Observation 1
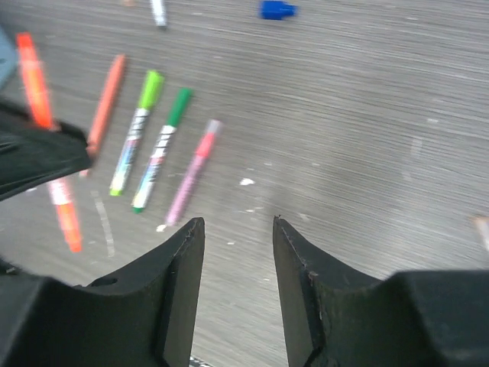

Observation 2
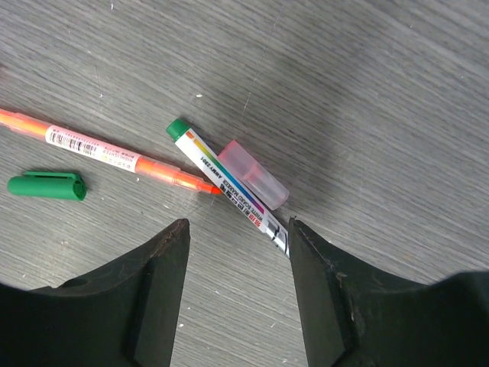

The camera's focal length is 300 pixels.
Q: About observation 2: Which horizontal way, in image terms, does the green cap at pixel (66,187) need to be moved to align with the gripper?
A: right
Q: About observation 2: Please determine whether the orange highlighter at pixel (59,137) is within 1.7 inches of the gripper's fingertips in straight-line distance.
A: No
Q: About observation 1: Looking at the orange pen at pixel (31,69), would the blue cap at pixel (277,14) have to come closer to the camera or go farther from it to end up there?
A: closer
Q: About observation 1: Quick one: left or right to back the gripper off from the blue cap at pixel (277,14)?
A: left
